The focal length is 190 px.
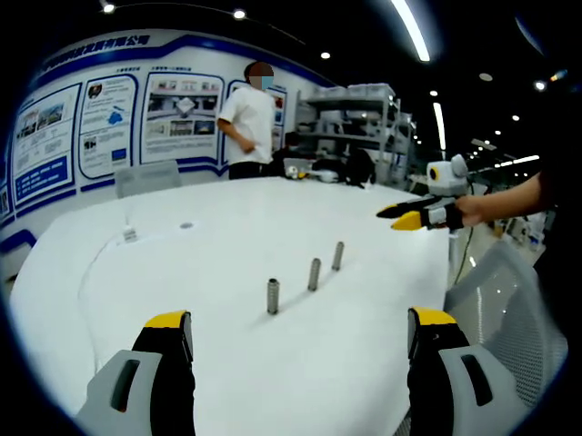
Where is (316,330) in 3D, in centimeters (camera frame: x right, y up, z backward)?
(2.7, -14.3, -22.7)

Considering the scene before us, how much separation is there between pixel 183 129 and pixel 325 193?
175.5 centimetres

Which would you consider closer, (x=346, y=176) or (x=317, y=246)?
(x=317, y=246)

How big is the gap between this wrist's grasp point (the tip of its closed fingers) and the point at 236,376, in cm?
13.1

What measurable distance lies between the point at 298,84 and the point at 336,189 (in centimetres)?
239.1

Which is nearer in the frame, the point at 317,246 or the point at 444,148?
the point at 317,246

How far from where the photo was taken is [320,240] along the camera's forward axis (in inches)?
19.02

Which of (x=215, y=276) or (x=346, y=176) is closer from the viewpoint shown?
(x=215, y=276)

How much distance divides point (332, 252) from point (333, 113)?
122.55 inches

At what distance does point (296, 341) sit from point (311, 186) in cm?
101.8

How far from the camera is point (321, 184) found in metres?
1.236

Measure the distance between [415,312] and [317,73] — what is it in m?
3.728

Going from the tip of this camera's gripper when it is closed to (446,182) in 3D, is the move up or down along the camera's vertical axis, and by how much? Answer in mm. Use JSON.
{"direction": "up", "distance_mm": 128}

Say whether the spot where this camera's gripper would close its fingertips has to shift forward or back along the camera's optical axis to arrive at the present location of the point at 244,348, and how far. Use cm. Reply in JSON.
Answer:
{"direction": "forward", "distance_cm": 7.3}

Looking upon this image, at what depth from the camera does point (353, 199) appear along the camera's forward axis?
0.952 meters

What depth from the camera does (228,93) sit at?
1.844 metres

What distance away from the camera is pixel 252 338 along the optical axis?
0.673 ft

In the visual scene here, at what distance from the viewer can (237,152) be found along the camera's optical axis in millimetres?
1365

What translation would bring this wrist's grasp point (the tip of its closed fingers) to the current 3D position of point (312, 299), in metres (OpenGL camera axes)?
(0.021, -0.062, -0.169)

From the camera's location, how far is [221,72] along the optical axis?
1.643 metres

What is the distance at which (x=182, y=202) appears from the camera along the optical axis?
67.3 cm

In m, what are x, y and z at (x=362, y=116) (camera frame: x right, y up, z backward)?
(1.156, 1.867, -2.892)

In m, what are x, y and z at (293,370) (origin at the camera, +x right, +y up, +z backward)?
(-0.004, -0.164, -0.168)

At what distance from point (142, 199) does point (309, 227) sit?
0.778m

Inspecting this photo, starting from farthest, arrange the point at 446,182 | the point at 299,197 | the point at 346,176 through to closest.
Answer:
the point at 346,176
the point at 299,197
the point at 446,182

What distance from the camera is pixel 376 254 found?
16.95 inches

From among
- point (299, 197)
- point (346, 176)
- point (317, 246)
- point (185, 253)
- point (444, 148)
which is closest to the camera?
point (185, 253)
